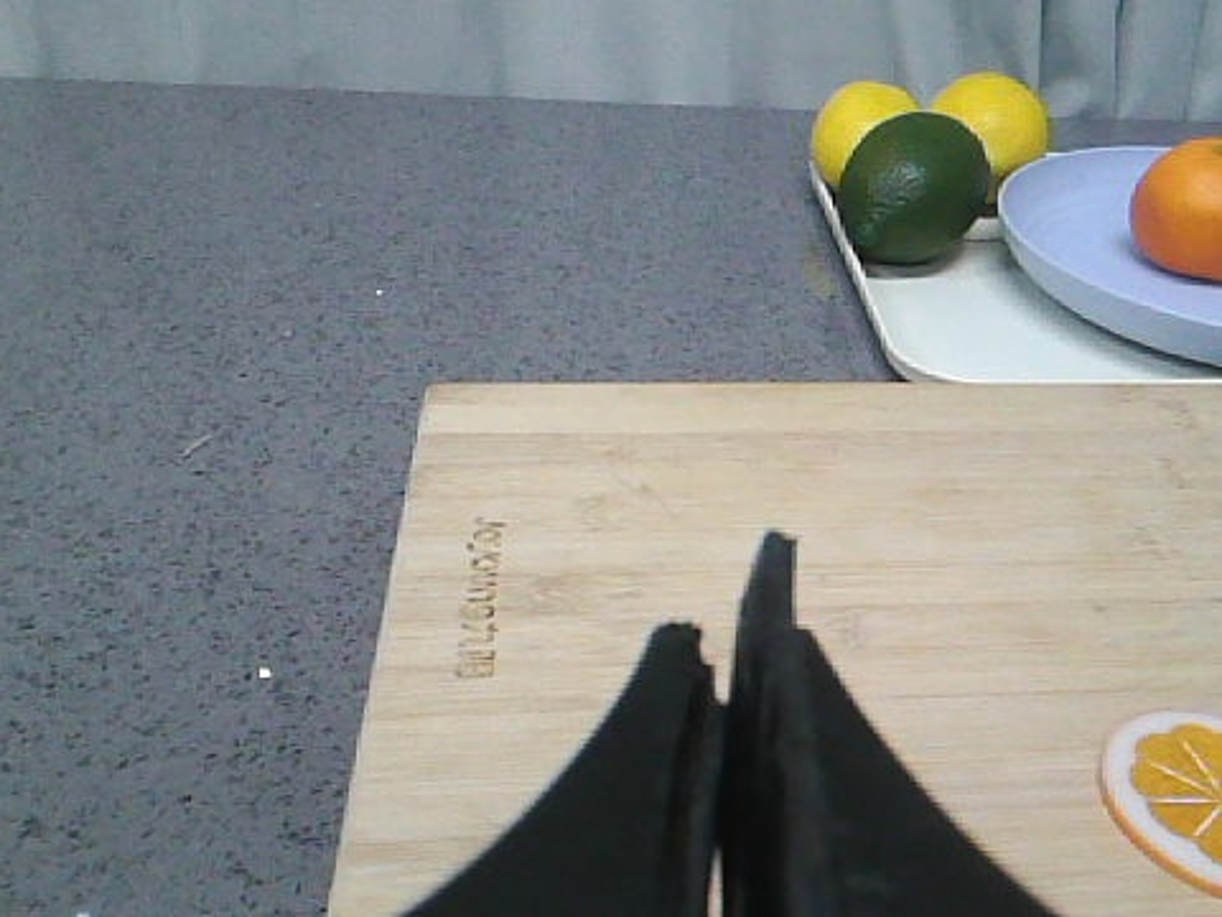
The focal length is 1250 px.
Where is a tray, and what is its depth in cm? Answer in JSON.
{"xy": [966, 322], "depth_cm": 55.7}
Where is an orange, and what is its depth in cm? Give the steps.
Location: (1215, 207)
Edges: (1215, 138), (1215, 278)
Span in pixels = 278 − 138 = 140 px
Real span ≈ 6.5 cm
Distance = focal length × real span ÷ span in pixels = 1250 × 6.5 ÷ 140 = 58.0 cm
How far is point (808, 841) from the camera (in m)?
0.08
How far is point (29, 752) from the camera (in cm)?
31.6
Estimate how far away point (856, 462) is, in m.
0.42
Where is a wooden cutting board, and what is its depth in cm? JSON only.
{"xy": [1039, 564], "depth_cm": 38.3}
